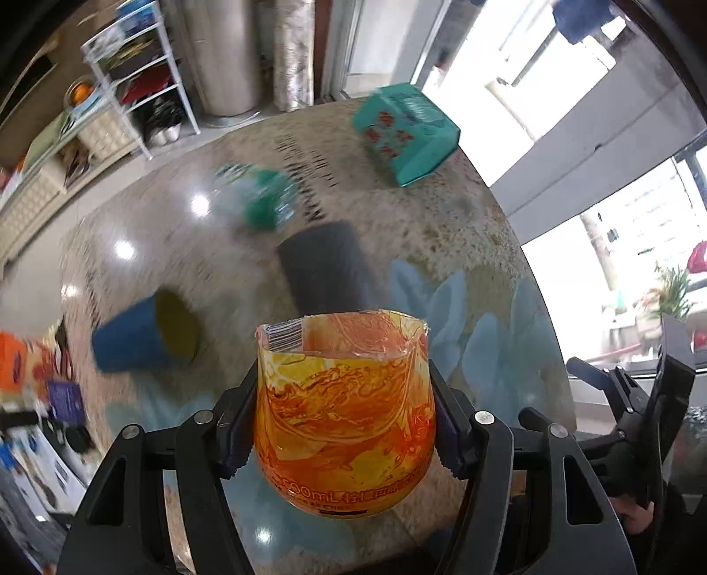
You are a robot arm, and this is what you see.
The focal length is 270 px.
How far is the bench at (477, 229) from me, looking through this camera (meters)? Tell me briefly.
Looks like 0.315 m.

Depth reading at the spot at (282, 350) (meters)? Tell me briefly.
0.084 m, roughly.

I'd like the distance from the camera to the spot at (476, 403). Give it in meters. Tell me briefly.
0.271 m or so.

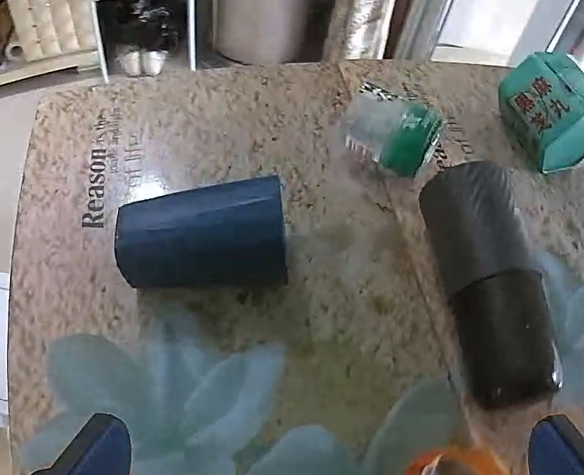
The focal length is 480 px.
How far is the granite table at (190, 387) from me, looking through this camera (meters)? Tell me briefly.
Looks like 0.313 m.

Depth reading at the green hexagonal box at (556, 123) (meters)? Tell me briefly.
0.399 m, roughly.

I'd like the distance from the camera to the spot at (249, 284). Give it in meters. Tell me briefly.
0.359 m or so.

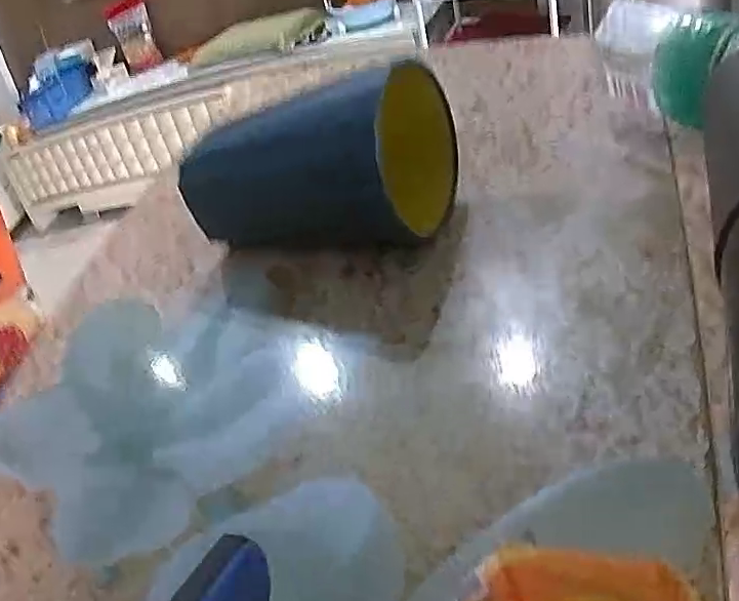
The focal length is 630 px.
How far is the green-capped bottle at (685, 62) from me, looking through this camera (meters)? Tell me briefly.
Looks like 0.249 m.

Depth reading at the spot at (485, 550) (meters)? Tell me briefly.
0.161 m, roughly.

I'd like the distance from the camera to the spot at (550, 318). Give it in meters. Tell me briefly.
0.217 m or so.

